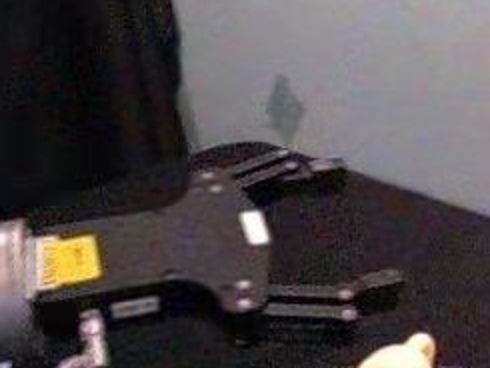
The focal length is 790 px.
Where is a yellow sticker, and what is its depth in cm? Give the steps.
Pixel: (69, 261)
Opposite edges: (39, 264), (99, 260)
Apparent span = √((99 - 39)² + (264 - 260)²) = 60 px
Real span ≈ 2.4 cm
Depth = focal length × real span / apparent span = 790 × 2.4 / 60 = 31.6 cm
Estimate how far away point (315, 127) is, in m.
0.787
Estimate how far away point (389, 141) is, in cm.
70.5
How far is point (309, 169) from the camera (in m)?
0.391
